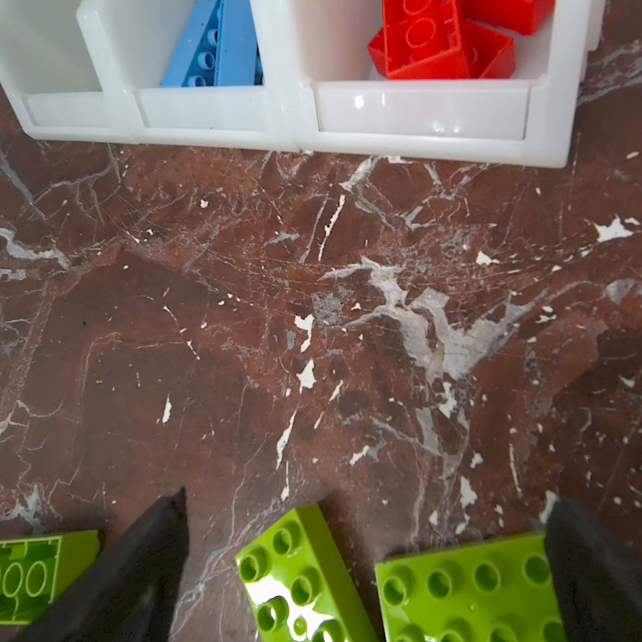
- If a person described the green brick near x=464, y=599 as being to the left of the green lego near x=306, y=602 here, did they make an error?
- Yes.
- A lid slides in horizontally and hides the green lego near x=306, y=602 only after hiding the green brick near x=464, y=599. From which side of the image does it enter: right or left?
- Right.
